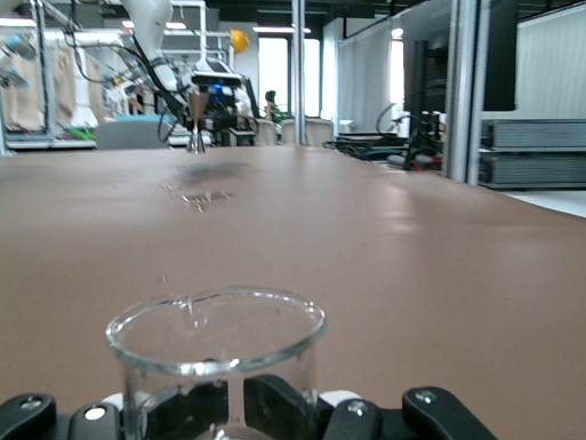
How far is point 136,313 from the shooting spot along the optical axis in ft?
0.434

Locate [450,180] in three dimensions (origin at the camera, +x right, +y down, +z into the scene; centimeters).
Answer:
(25.3, -6.5, 72.4)

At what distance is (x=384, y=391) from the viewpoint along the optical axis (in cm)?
19.9

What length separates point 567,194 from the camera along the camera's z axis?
745 mm

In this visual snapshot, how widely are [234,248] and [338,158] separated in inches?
36.08

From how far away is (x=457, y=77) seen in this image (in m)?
0.679

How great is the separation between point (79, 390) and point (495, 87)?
106.8cm

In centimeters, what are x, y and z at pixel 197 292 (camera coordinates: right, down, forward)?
(-6.7, 5.0, 30.6)

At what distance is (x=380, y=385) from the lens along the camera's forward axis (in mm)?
204

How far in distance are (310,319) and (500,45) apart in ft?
3.489

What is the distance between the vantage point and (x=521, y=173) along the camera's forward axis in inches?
30.89

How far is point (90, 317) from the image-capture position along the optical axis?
267 millimetres

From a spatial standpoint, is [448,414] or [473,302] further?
[473,302]

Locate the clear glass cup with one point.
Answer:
(217, 370)

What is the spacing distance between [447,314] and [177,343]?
19.1 cm

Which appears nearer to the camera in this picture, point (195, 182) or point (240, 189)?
point (240, 189)

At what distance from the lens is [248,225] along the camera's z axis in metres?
0.494

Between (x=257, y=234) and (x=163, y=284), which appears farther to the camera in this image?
(x=257, y=234)
